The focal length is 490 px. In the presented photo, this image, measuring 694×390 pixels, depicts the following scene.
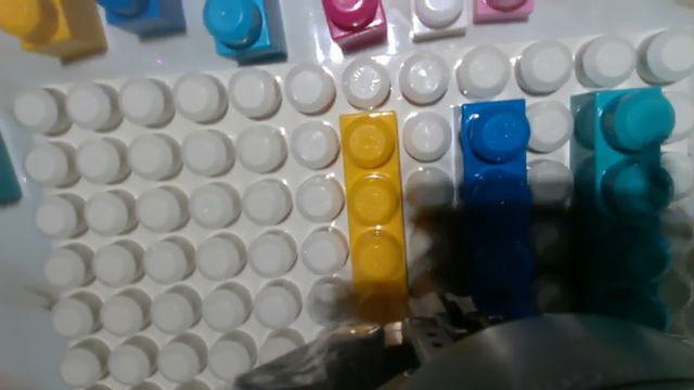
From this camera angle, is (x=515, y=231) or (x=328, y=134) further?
(x=328, y=134)

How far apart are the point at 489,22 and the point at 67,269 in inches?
11.47

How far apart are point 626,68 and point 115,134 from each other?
0.946ft

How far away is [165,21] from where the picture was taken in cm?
28.4

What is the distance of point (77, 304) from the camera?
0.301 meters

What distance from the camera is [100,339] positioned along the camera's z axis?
1.056 ft

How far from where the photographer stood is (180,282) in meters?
0.309

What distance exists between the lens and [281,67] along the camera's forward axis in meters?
0.286

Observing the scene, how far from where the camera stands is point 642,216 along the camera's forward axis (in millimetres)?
235

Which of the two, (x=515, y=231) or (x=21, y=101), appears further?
(x=21, y=101)

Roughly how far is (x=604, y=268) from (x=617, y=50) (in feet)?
0.364

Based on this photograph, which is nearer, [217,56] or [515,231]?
[515,231]

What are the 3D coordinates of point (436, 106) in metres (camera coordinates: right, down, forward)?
(0.047, -0.052, 0.280)

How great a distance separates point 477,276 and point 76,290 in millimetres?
248

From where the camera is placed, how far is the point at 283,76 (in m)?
0.285

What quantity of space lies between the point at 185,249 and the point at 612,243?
0.771 ft

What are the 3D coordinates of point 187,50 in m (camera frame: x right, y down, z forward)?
(-0.106, -0.093, 0.311)

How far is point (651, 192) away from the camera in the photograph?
0.752ft

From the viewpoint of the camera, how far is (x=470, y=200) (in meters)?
0.249

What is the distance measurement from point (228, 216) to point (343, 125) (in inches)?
3.40

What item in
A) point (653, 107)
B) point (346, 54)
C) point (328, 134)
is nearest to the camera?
point (653, 107)

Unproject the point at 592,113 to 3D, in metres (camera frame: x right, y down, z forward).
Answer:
(0.119, -0.043, 0.246)

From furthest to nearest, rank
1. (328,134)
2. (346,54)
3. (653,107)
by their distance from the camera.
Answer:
(346,54) > (328,134) > (653,107)
